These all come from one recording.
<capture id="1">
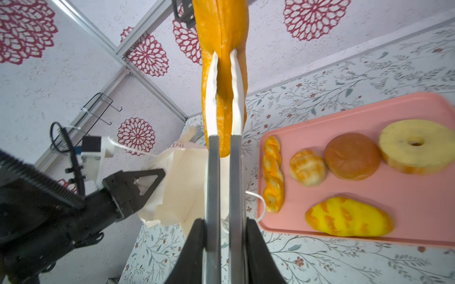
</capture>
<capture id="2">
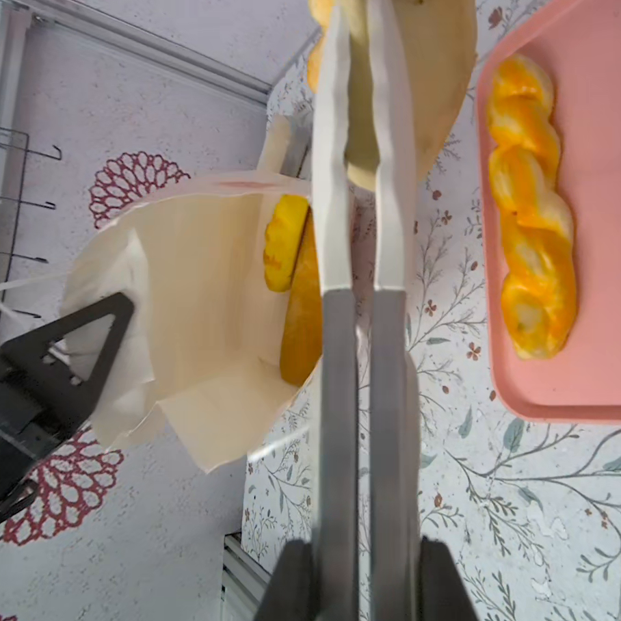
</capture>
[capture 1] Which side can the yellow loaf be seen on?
right
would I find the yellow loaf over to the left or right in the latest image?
right
